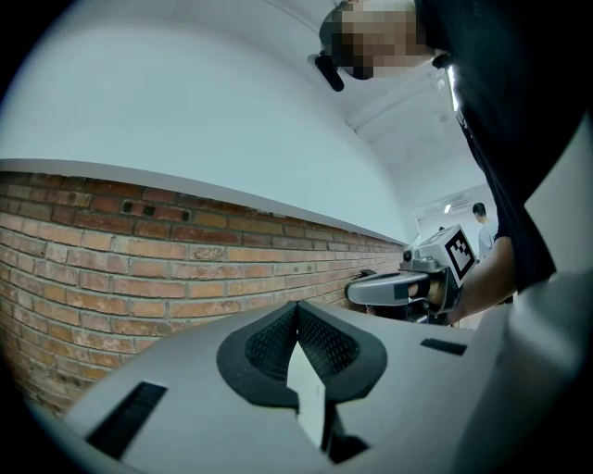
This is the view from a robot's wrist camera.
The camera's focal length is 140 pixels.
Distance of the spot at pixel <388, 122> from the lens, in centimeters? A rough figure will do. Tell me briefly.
The spot at pixel <388, 122> has a depth from the camera of 151cm.
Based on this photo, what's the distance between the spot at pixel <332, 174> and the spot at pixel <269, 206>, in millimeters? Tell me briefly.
The spot at pixel <332, 174> and the spot at pixel <269, 206> sit about 456mm from each other.
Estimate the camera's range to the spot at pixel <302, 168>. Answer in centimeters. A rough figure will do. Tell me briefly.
The spot at pixel <302, 168> is at a depth of 58cm.
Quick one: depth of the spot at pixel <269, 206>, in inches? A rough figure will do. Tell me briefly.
The camera sees the spot at pixel <269, 206> at a depth of 20in.
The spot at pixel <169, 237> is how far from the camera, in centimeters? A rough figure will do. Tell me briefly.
The camera sees the spot at pixel <169, 237> at a depth of 34cm.
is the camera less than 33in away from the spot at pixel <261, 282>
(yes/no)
yes
